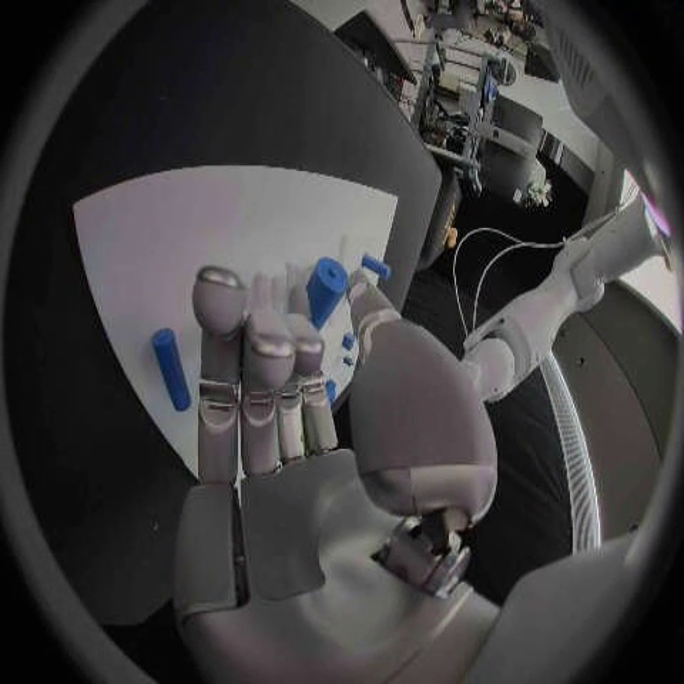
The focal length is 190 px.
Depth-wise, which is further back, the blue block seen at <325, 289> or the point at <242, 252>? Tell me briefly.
The blue block seen at <325, 289> is more distant.
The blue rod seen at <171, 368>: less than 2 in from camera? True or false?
False.
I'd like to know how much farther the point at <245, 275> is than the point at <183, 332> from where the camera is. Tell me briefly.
Depth difference is 1.0 in.
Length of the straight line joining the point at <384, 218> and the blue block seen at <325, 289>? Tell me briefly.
My estimate is 7.2 in.
